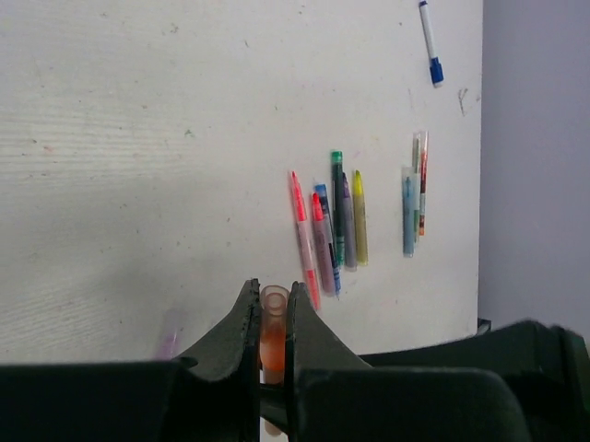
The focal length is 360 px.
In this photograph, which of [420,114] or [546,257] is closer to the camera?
[420,114]

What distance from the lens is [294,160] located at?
32.2cm

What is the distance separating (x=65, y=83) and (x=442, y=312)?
57.2 cm

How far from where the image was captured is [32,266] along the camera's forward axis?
0.190m

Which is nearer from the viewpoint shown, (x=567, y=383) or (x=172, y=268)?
(x=567, y=383)

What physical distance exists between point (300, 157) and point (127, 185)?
0.155m

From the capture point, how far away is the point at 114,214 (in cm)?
21.8

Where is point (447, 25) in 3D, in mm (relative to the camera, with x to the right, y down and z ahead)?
(214, -291, 519)

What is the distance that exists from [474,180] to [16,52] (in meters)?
0.645

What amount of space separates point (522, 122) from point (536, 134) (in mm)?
34

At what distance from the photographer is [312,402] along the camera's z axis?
0.031 meters

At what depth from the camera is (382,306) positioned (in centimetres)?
44.5

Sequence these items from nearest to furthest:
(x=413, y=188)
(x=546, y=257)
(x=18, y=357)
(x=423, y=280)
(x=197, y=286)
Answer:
(x=18, y=357)
(x=197, y=286)
(x=413, y=188)
(x=423, y=280)
(x=546, y=257)

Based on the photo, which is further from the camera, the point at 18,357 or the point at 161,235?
the point at 161,235

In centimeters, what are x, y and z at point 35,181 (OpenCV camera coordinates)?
(-14.1, -2.2, 18.8)

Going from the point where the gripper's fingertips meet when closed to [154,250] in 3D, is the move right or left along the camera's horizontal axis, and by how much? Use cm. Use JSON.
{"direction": "left", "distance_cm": 8.9}

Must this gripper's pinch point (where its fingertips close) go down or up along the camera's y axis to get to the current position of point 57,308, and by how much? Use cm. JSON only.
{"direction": "down", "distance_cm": 2.3}

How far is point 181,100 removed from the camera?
0.796 ft

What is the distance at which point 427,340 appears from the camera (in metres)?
0.545

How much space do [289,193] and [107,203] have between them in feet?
0.492

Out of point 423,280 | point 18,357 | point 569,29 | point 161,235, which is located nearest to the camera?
point 18,357

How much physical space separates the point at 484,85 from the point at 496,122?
7.3cm

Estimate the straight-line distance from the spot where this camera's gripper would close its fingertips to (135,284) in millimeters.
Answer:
128

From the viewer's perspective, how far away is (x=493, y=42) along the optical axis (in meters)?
0.649

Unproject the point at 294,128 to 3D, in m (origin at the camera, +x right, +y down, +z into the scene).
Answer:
(-0.006, -0.085, 0.319)

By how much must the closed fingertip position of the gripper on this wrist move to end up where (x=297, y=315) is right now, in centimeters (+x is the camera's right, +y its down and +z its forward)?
(0.7, 0.1, -4.8)

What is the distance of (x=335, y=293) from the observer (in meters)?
0.372
